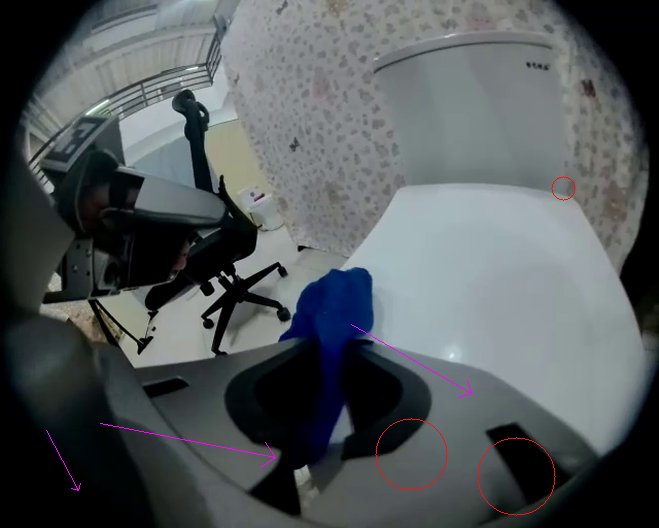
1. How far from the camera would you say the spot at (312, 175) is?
Around 77.3 cm
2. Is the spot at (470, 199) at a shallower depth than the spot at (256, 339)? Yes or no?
Yes
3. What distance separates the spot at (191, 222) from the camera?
Around 10.4 cm
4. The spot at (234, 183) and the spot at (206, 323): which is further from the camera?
The spot at (234, 183)
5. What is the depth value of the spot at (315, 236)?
Around 108.9 cm
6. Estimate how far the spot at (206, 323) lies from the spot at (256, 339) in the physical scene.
Around 46.5 cm
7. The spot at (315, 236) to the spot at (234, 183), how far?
Around 171.5 cm
